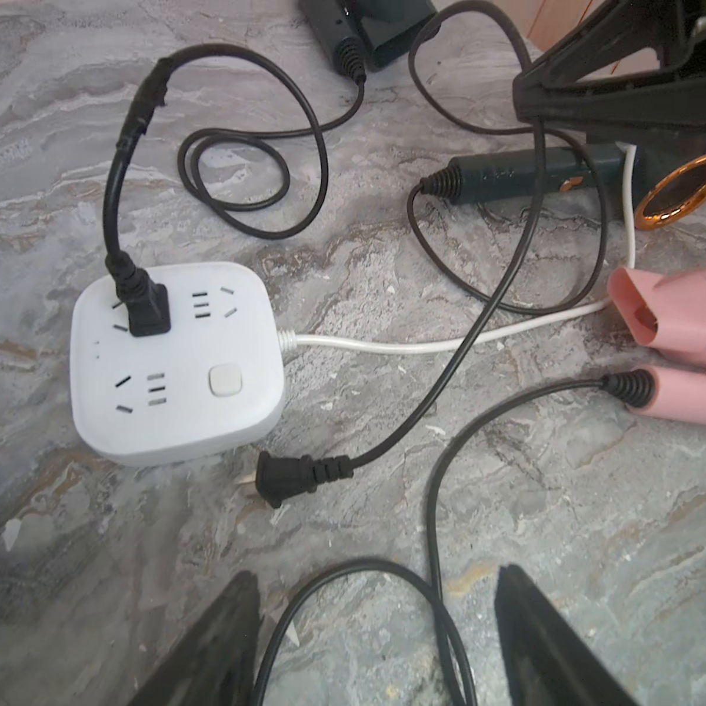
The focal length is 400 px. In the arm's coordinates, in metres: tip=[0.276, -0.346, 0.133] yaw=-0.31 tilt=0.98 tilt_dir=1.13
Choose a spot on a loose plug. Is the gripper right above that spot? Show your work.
Loose plug: pixel (283, 480)
Where the gripper would land: (333, 587)
Offset right in the image ≈ -0.029 m
Offset up in the image ≈ 0.043 m
Image right, in the arm's axes = (cos(yaw), sin(yaw)) = (cos(-0.31), sin(-0.31)) = (0.952, -0.305)
Image up, in the arm's axes = (-sin(yaw), cos(yaw)) = (0.305, 0.952)
Move = offset right × image right + offset up × image up = -0.029 × (0.952, -0.305) + 0.043 × (0.305, 0.952) = (-0.014, 0.050) m
Target = tip + move = (0.276, -0.346) + (-0.014, 0.050) = (0.262, -0.296) m
Distance to move = √((-0.014)² + 0.050²) = 0.052 m
Lined up (within 0.02 m)? 0.052 ≥ 0.02, so no
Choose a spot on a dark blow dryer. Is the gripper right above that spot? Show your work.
Dark blow dryer: pixel (513, 175)
Where the gripper would land: (333, 587)
Offset right in the image ≈ 0.124 m
Offset up in the image ≈ 0.266 m
Image right, in the arm's axes = (cos(yaw), sin(yaw)) = (cos(-0.31), sin(-0.31)) = (0.952, -0.305)
Image up, in the arm's axes = (-sin(yaw), cos(yaw)) = (0.305, 0.952)
Move = offset right × image right + offset up × image up = 0.124 × (0.952, -0.305) + 0.266 × (0.305, 0.952) = (0.199, 0.215) m
Target = tip + move = (0.276, -0.346) + (0.199, 0.215) = (0.475, -0.131) m
Distance to move = √(0.199² + 0.215²) = 0.293 m
Lined up (within 0.02 m)? 0.293 ≥ 0.02, so no
